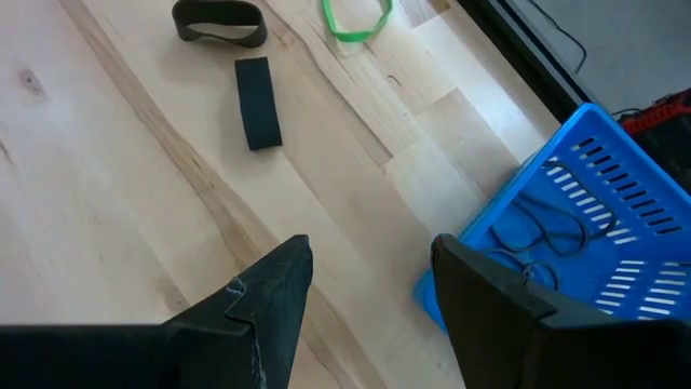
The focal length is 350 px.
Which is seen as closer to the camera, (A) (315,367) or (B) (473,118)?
(A) (315,367)

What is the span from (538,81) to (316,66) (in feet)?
0.54

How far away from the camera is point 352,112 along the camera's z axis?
229 millimetres

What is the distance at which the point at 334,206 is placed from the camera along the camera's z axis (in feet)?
0.69

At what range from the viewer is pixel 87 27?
0.21m

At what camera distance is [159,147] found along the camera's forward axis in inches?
7.82

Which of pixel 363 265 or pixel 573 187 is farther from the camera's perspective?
pixel 573 187

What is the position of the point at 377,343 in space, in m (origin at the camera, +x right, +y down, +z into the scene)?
(0.019, 0.084, 0.194)

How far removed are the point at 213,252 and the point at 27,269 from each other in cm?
8.7

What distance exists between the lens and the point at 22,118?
0.618 ft

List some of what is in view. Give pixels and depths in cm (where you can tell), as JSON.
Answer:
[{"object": "blue basket", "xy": [584, 216], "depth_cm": 23.4}, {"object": "green band", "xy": [356, 16]}]

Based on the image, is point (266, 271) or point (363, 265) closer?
point (266, 271)

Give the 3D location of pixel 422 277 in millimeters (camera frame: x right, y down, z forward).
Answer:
(46, 50, 206)

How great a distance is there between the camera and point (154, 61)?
0.21 m

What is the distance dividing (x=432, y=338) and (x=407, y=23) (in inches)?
8.44

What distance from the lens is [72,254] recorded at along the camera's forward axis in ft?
0.58

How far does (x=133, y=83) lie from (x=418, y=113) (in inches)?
6.99

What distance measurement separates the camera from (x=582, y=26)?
1.52 metres
